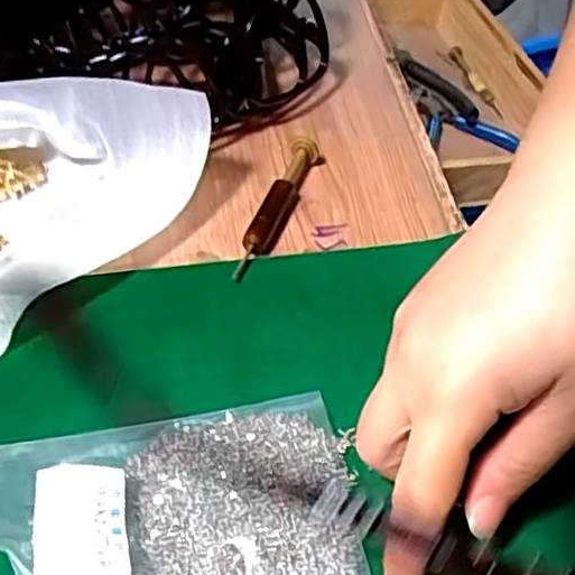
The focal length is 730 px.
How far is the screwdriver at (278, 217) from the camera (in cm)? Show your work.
Opposite edges: (315, 142), (234, 281)
True span across the line of sight ≈ 8.1 cm
Apparent span = sqrt((315 - 234)^2 + (281 - 142)^2) = 161 px
Depth = focal length * true span / apparent span = 730 * 8.1 / 161 = 36.7 cm
